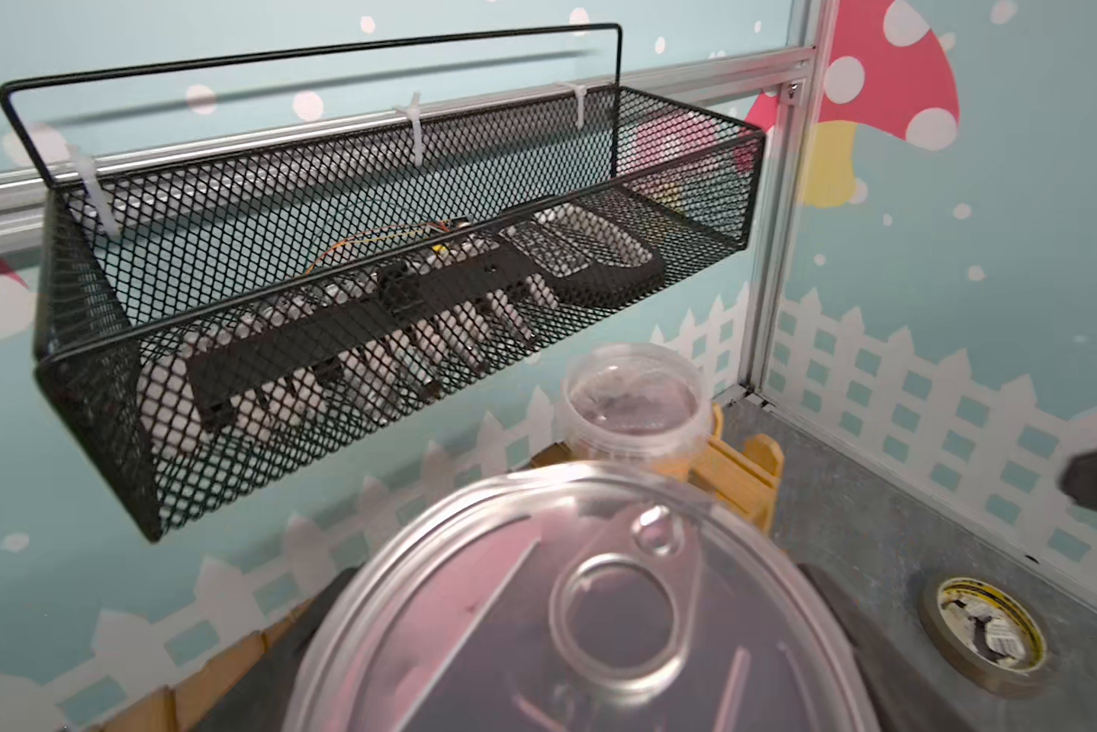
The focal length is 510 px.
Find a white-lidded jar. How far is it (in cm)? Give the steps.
Pixel: (635, 391)
Edge pixels: (562, 390), (712, 421)
Apparent span = sqrt((712 - 562)^2 + (421 - 390)^2) = 153 px
True span ≈ 6.4 cm
Depth = focal length * true span / apparent span = 510 * 6.4 / 153 = 21.3 cm
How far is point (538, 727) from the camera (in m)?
0.064
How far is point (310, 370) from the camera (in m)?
0.239
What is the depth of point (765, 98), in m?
0.611
